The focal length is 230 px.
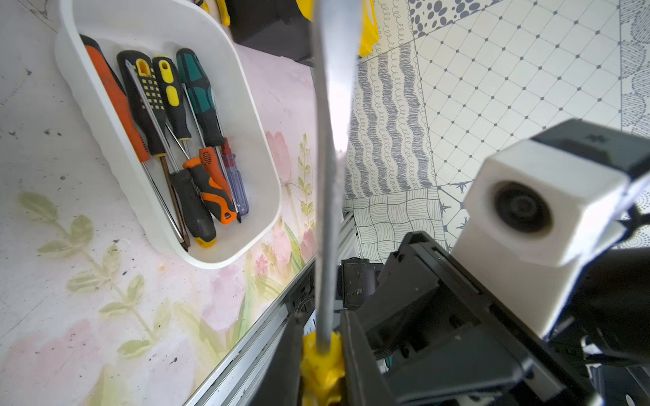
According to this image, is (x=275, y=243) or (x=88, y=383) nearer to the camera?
(x=88, y=383)

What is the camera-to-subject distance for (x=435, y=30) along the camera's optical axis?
54.2 centimetres

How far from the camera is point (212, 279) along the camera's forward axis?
0.290m

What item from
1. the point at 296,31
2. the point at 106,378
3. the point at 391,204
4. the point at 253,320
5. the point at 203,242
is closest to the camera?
the point at 106,378

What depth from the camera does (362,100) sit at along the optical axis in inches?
25.83

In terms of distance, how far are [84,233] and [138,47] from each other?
184mm

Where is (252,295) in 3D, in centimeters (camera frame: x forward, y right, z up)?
(34.3, -10.3, -13.8)

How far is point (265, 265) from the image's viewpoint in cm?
37.6

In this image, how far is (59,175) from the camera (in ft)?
0.600

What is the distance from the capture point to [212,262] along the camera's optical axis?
224 mm

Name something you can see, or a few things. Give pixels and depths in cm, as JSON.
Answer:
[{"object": "storage box", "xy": [253, 116], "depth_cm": 30.2}, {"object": "yellow handle", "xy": [321, 362], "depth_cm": 6.8}]

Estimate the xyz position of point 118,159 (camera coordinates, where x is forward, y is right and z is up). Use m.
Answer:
(0.186, -0.166, 0.030)

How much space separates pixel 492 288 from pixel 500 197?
5.8cm

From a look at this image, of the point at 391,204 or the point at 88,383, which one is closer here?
the point at 88,383

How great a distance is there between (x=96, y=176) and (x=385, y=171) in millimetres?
624

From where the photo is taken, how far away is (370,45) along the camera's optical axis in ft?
1.791

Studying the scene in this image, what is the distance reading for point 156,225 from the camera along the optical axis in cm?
20.0

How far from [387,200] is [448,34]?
415 mm
